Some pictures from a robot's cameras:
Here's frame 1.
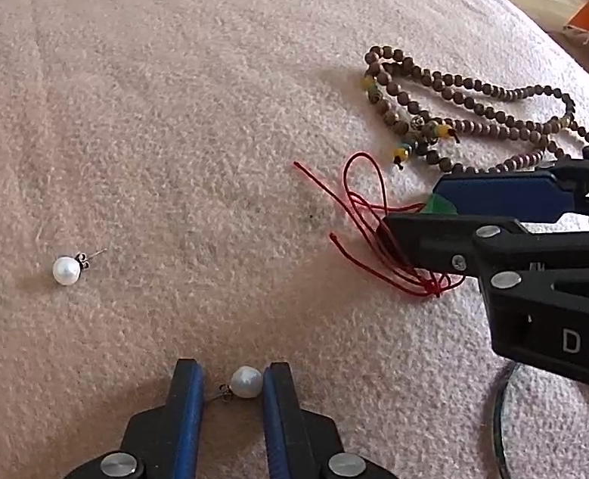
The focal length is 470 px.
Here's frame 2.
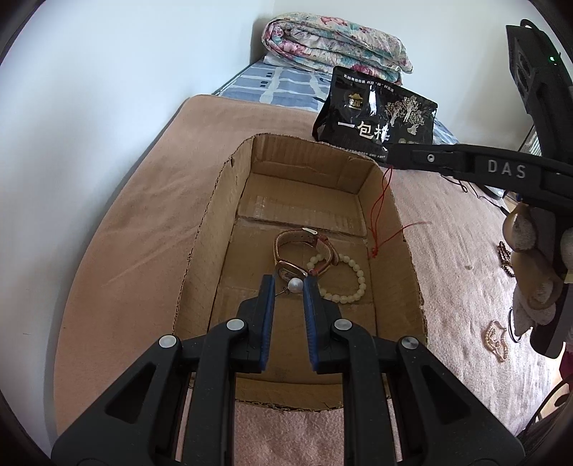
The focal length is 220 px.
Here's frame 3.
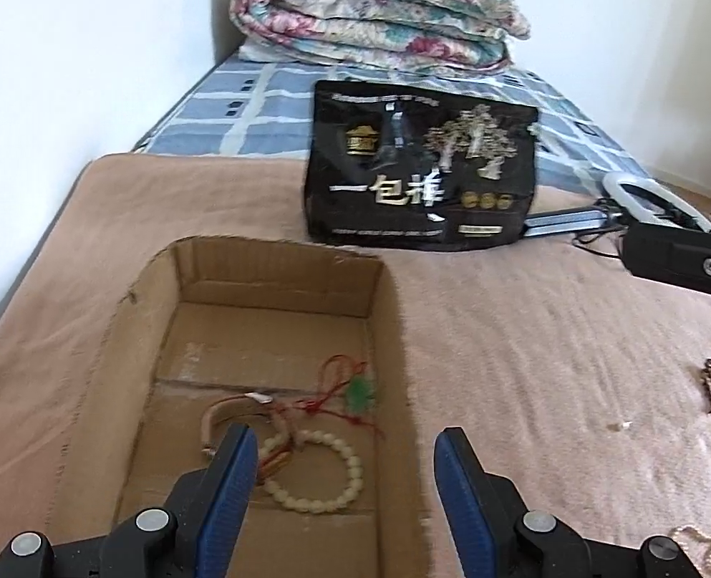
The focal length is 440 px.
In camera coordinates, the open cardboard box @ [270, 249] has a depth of 31.3 cm.
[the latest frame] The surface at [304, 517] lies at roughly 22.3 cm from the camera.
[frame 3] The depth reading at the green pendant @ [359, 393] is 29.1 cm.
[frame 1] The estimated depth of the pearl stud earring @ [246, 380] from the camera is 11.8 cm.
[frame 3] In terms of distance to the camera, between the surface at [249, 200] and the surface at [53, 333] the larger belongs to the surface at [249, 200].
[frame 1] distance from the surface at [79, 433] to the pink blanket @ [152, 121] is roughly 11.4 cm
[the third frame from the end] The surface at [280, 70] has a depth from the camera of 20.1 cm.
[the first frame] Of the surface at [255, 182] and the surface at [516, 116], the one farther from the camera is the surface at [516, 116].
